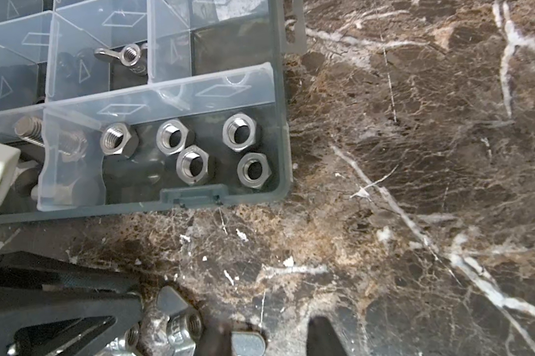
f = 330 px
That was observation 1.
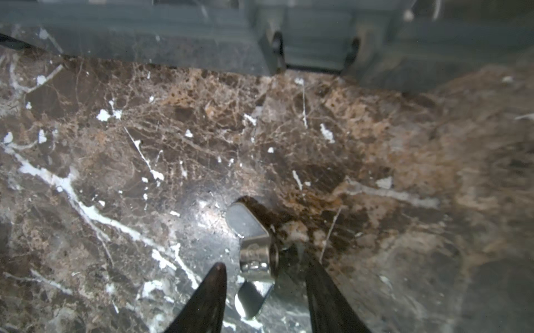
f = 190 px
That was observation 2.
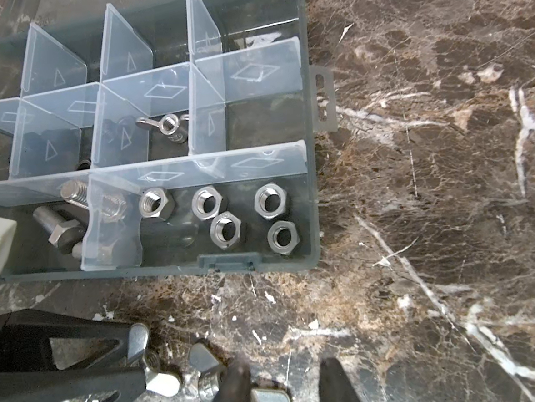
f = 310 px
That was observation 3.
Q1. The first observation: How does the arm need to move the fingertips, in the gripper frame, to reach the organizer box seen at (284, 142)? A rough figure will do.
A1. Right 10 mm; up 10 mm; forward 99 mm

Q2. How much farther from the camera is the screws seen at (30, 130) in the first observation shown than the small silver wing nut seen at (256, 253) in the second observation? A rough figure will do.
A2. 124 mm

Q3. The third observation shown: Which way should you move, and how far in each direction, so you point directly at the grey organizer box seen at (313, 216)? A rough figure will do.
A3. Right 18 mm; up 0 mm

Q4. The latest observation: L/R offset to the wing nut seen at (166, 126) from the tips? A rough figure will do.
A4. Left 94 mm

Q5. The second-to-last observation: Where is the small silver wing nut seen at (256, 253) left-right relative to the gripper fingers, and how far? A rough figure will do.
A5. Left 4 mm

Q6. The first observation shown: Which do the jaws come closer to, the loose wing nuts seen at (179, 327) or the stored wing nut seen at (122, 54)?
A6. The loose wing nuts

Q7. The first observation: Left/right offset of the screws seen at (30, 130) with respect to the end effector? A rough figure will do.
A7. Left 153 mm

